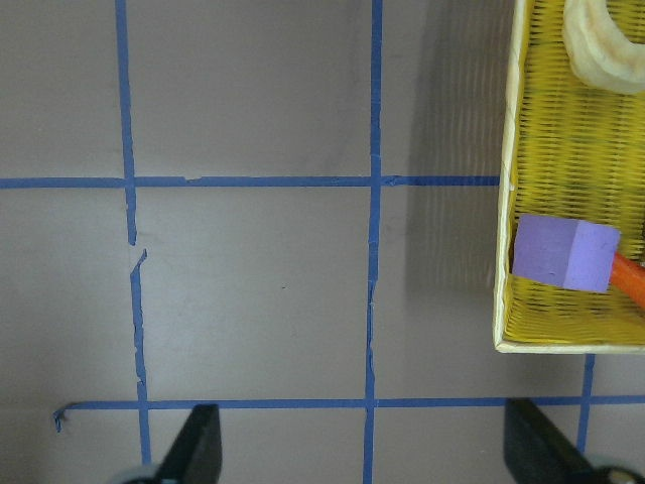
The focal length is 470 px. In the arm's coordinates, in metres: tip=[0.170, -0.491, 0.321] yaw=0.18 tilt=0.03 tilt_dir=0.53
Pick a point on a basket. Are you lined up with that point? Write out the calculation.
Basket: pixel (574, 136)
Spot straight below the gripper: (331, 270)
Offset right in the image ≈ 0.239 m
Offset up in the image ≈ 0.129 m
Image right, in the arm's axes = (cos(yaw), sin(yaw)) = (cos(0.18), sin(0.18)) = (0.984, 0.179)
Image up, in the arm's axes = (-sin(yaw), cos(yaw)) = (-0.179, 0.984)
Move = offset right · image right + offset up · image up = 0.239 · (0.984, 0.179) + 0.129 · (-0.179, 0.984) = (0.212, 0.170) m
New position = tip + move = (0.170, -0.491) + (0.212, 0.170) = (0.382, -0.321) m
Distance to move = √(0.212² + 0.170²) = 0.272 m
Lined up (within 0.02 m)? 0.272 ≥ 0.02, so no
